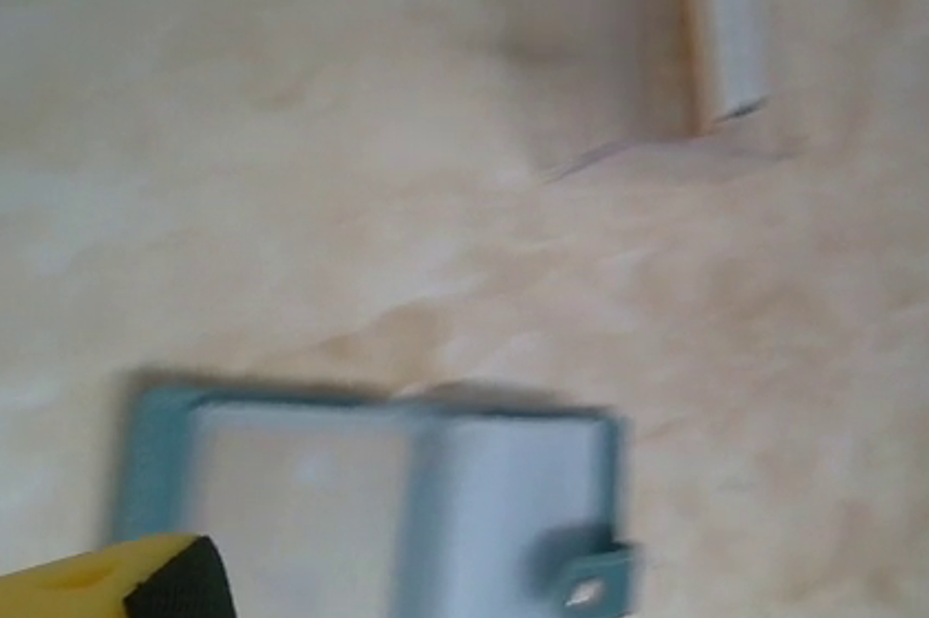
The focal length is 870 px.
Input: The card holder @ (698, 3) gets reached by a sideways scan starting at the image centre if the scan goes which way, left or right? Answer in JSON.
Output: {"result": "right"}
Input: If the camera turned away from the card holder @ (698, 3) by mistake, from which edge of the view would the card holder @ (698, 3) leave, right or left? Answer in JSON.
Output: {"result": "right"}
